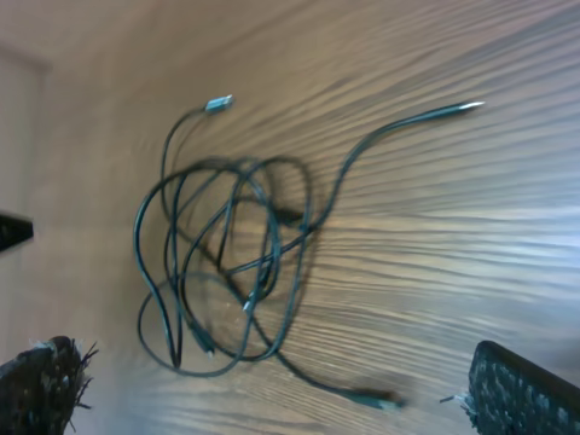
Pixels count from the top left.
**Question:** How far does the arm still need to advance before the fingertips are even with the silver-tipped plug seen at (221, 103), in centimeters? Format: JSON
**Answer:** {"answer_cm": 37.3}

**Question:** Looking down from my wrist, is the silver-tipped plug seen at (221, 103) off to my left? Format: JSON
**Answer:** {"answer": true}

